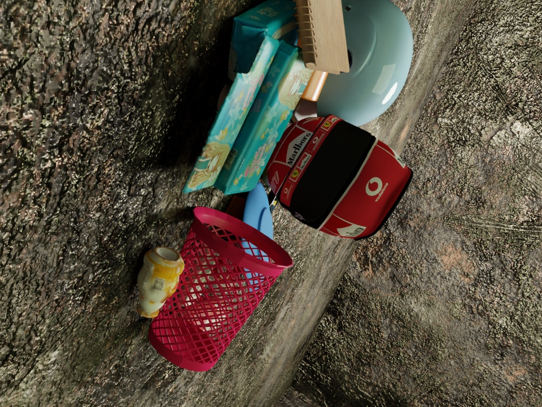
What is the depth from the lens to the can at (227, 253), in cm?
105.3
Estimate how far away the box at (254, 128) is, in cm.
71.1
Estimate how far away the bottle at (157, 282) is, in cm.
79.2
